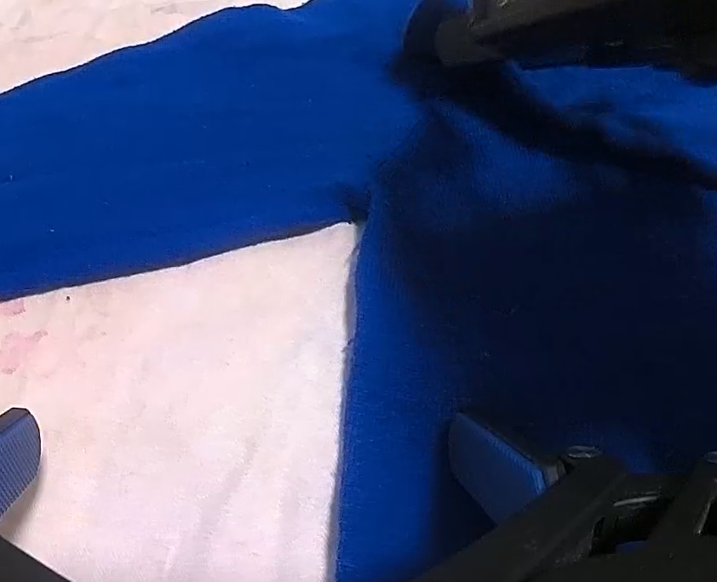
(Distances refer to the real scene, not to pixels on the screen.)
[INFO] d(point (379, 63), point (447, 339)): 134 mm.
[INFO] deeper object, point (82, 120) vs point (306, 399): Point (82, 120).
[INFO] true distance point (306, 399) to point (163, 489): 43 mm.
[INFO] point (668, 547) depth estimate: 71 mm.
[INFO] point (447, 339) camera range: 171 mm.
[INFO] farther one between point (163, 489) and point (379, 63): Point (379, 63).
